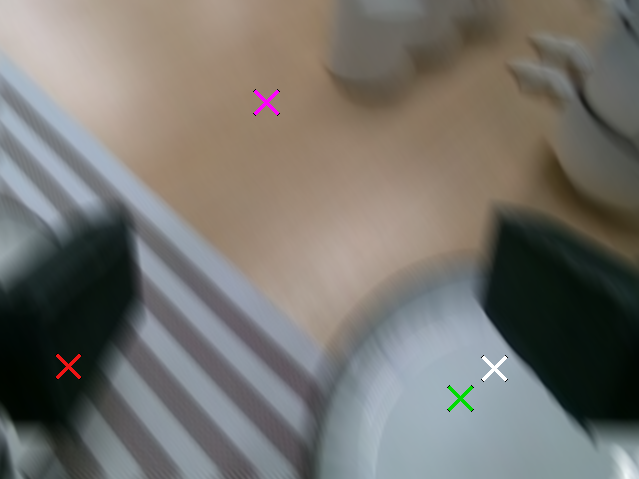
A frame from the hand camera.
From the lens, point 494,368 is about 20.3cm away.
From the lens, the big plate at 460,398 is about 19.4cm away.
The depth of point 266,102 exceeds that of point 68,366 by 23.9cm.
